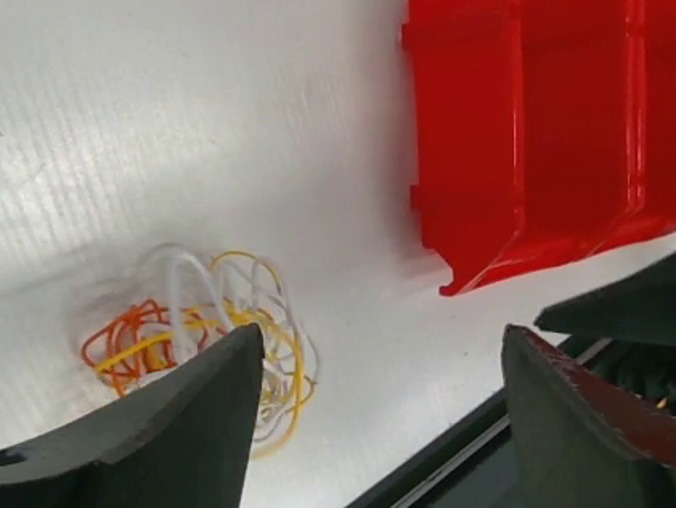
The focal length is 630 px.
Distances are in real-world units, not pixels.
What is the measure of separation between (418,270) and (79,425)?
0.981ft

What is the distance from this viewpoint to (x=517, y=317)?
0.44 metres

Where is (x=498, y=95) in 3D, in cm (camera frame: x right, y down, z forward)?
(7.9, -7.8, 30.6)

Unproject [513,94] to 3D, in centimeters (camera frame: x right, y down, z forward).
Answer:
(8.4, -7.6, 29.7)

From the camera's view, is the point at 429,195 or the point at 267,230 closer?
the point at 267,230

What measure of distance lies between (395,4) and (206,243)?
0.565 ft

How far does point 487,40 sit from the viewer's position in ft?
1.00

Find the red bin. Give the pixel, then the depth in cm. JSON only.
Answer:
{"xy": [577, 113], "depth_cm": 39.3}

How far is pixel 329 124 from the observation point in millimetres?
331

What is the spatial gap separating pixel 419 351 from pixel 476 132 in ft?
0.45

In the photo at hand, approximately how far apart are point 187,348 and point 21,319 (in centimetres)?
6.9

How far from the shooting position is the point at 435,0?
335 mm

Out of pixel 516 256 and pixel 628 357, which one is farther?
pixel 628 357

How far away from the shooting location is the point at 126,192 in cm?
27.1

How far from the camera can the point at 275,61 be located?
1.015ft

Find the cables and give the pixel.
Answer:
(199, 344)

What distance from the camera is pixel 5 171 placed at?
24.5cm

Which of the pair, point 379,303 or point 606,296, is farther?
point 379,303

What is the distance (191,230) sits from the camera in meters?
0.29
